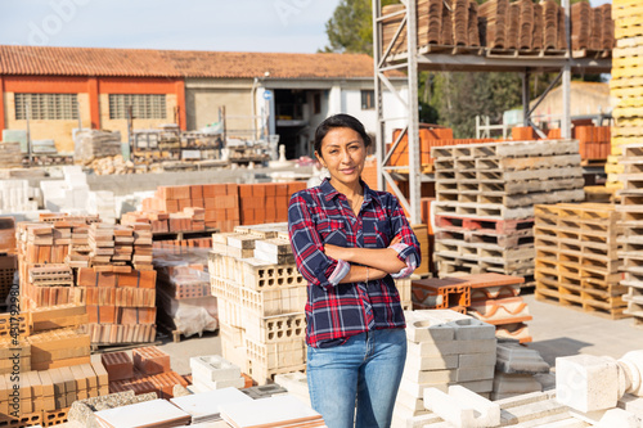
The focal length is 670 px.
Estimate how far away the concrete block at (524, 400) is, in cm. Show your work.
Endpoints: (496, 403), (555, 394)
Physical size: about 39.0 cm
Size in pixels = sqrt((555 - 496)^2 + (403 - 394)^2) = 60 px
Distance = focal length * physical size / size in pixels = 670 * 39.0 / 60 = 435.5 cm
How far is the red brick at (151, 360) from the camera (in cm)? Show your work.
Endpoints: (132, 359), (170, 359)
Physical size: about 38.3 cm
Size in pixels = 170 - 132 = 38 px
Distance = focal length * physical size / size in pixels = 670 * 38.3 / 38 = 675.3 cm
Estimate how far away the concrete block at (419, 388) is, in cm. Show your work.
Endpoints: (400, 384), (447, 390)
Physical size: about 38.1 cm
Size in pixels = sqrt((447 - 400)^2 + (390 - 384)^2) = 47 px
Distance = focal length * physical size / size in pixels = 670 * 38.1 / 47 = 543.1 cm
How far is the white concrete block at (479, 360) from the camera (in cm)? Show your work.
Endpoints: (458, 359), (496, 361)
Physical size: about 31.3 cm
Size in pixels = sqrt((496 - 458)^2 + (361 - 359)^2) = 38 px
Distance = focal length * physical size / size in pixels = 670 * 31.3 / 38 = 551.9 cm
